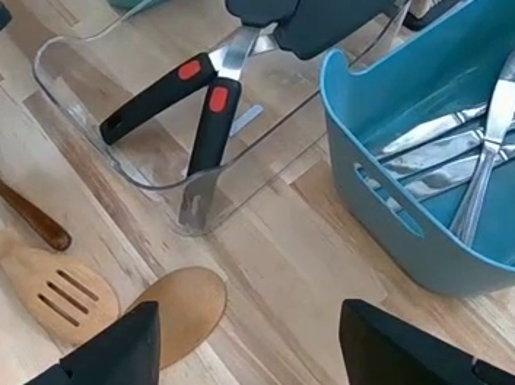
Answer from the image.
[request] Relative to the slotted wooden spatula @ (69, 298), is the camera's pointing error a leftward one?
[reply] No.
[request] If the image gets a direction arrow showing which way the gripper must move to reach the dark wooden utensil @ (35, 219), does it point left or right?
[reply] Left.
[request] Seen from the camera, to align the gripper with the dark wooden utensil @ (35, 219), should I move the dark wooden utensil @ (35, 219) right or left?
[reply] Right.
